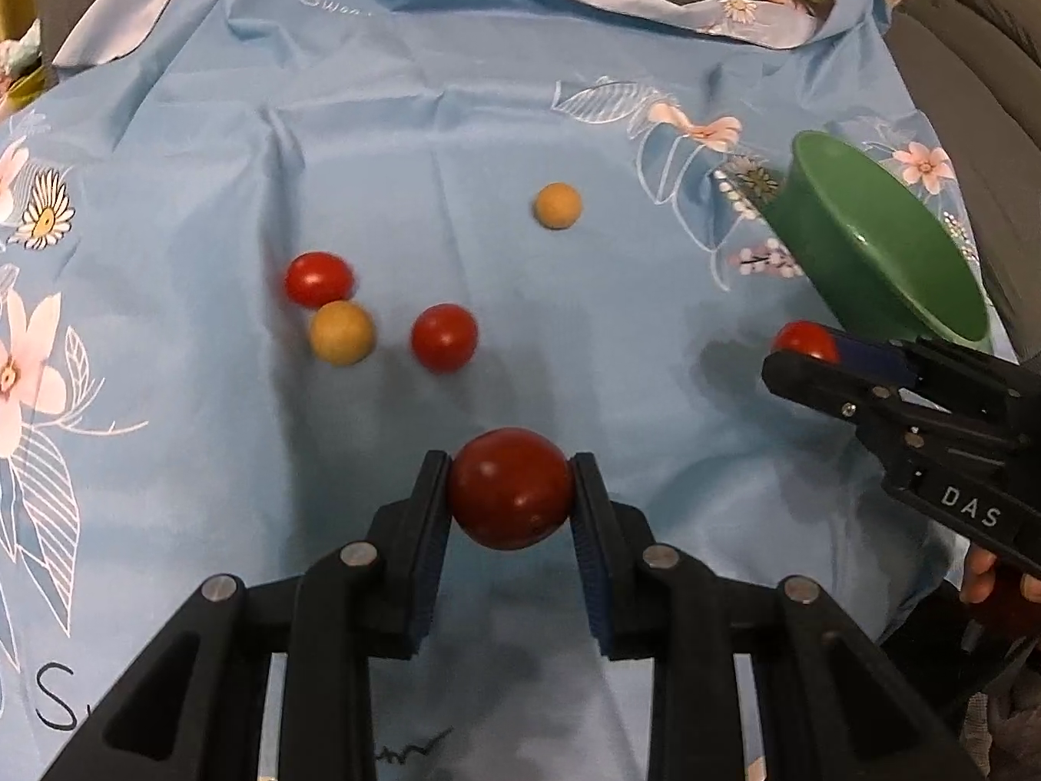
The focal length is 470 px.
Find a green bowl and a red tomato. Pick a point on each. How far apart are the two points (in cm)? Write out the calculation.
Green bowl: at (918, 280), depth ≈ 29.8 cm
Red tomato: at (508, 482), depth ≈ 10.1 cm
Offset across the image ≈ 36.4 cm
Depth offset = 29.8 - 10.1 = 19.7 cm
Straight-line distance = √(offset across the image² + depth offset²) = √(36.4² + 19.7²) = 41.4 cm
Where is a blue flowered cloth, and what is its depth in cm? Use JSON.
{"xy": [124, 420], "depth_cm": 14.2}
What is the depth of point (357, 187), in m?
0.243
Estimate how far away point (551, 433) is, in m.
0.189
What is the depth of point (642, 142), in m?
0.312
